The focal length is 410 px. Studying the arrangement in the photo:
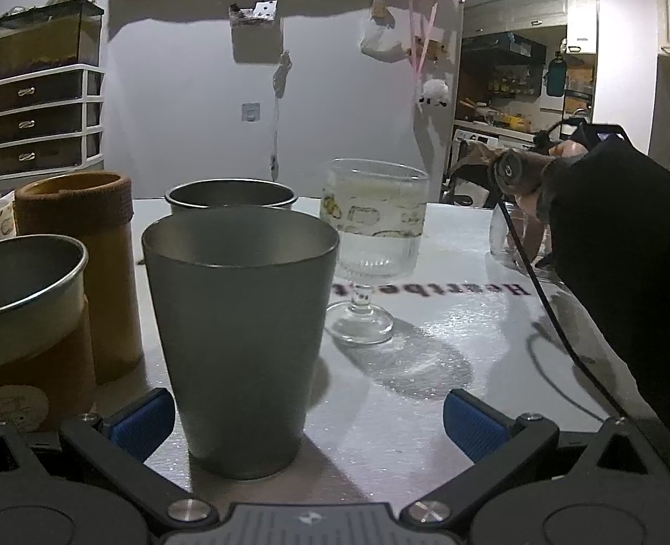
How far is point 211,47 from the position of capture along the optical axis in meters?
1.048

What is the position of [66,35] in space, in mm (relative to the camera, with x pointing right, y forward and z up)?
(-703, 778, 654)

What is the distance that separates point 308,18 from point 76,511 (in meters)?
1.305

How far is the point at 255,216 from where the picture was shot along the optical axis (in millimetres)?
189

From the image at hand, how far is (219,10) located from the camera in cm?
100.0

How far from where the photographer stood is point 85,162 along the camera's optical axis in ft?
3.088

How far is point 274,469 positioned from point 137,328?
0.440ft

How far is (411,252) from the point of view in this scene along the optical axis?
0.904ft

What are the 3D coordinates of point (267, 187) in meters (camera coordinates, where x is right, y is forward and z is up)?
(-0.047, 0.281, 0.061)

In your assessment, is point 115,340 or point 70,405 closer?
point 70,405

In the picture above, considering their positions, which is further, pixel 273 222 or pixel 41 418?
pixel 273 222

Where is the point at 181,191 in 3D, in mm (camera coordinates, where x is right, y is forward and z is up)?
(-103, 259, 56)

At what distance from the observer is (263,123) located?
3.875 ft

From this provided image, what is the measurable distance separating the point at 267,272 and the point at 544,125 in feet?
10.366

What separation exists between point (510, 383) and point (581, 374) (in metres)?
0.076

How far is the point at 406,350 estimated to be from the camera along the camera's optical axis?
0.293 meters

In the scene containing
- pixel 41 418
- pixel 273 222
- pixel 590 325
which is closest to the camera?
pixel 41 418

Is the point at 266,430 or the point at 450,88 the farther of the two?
the point at 450,88

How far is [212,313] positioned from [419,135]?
128.8cm

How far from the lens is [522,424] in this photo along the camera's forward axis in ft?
0.307

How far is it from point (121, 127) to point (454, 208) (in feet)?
3.299

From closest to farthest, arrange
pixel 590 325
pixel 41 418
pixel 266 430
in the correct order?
pixel 41 418 → pixel 266 430 → pixel 590 325

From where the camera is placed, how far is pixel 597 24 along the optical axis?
1.522m
